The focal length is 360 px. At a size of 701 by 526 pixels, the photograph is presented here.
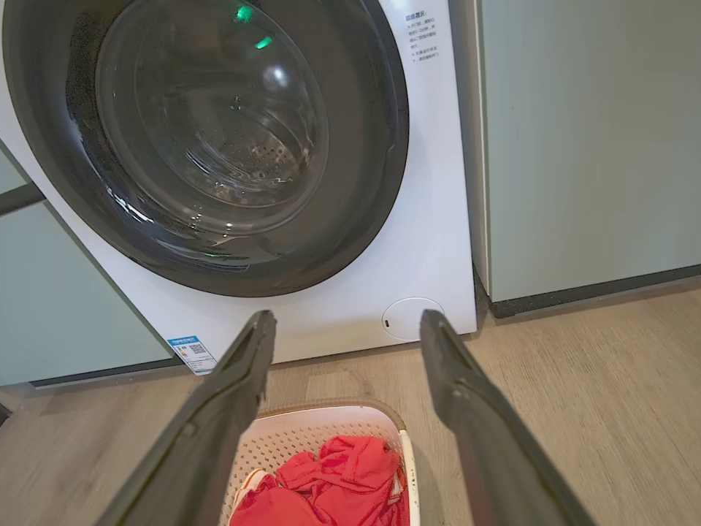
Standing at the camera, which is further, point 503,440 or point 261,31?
point 261,31

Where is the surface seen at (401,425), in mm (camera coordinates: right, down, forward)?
(61, 198, 439)

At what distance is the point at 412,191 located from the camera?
506 mm

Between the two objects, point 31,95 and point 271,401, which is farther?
point 271,401

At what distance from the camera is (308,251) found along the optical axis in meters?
0.528

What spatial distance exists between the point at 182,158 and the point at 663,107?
2.130 feet

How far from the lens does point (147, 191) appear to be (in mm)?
524

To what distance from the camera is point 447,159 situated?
0.481 metres

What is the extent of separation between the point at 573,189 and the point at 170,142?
1.891 feet

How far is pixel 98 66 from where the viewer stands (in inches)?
16.17

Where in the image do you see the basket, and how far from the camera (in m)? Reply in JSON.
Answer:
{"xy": [323, 427], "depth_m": 0.516}

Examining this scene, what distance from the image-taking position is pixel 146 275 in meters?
0.606

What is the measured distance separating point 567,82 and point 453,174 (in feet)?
0.565

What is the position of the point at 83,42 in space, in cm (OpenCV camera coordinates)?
(-30.2, -25.0, 38.5)

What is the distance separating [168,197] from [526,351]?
653 mm

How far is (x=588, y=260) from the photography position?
0.595 meters

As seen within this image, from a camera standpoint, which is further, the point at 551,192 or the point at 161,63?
the point at 551,192

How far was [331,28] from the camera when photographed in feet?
1.207
